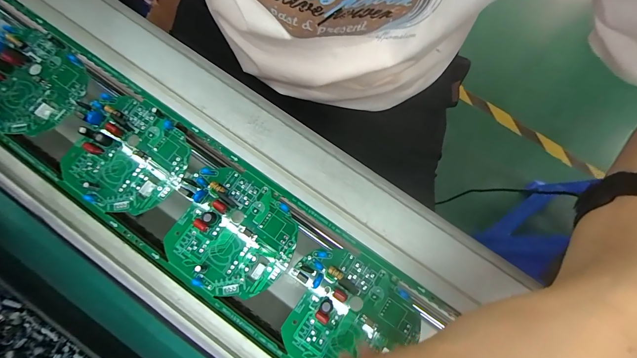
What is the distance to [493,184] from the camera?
1029mm

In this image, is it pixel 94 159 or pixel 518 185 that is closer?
pixel 94 159

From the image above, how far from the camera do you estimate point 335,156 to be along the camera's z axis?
0.737ft

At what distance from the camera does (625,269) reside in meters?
0.13

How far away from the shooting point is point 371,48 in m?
0.27

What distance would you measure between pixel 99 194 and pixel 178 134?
0.233 feet

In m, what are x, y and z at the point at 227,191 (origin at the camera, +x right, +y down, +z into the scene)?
(-0.069, 0.009, 0.227)

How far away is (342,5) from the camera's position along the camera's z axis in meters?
0.22

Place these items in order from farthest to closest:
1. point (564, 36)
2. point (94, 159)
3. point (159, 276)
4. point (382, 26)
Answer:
point (564, 36) → point (382, 26) → point (94, 159) → point (159, 276)

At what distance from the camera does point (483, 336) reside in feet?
0.41

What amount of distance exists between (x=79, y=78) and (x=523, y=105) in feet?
3.88

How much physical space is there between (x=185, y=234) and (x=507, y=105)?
1138 mm

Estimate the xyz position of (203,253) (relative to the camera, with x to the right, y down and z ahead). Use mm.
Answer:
(-83, 54, 217)

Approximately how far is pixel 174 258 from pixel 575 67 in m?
1.23

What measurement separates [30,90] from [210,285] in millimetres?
212

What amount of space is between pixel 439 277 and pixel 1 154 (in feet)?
1.07

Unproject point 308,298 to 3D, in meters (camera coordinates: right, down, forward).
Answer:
(-0.007, 0.085, 0.214)

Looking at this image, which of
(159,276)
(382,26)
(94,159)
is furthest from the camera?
(382,26)

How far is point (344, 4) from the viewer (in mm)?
217

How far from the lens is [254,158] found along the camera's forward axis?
8.90 inches

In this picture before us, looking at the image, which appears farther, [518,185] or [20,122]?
[518,185]

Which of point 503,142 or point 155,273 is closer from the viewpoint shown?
point 155,273

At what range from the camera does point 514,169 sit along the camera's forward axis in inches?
39.85
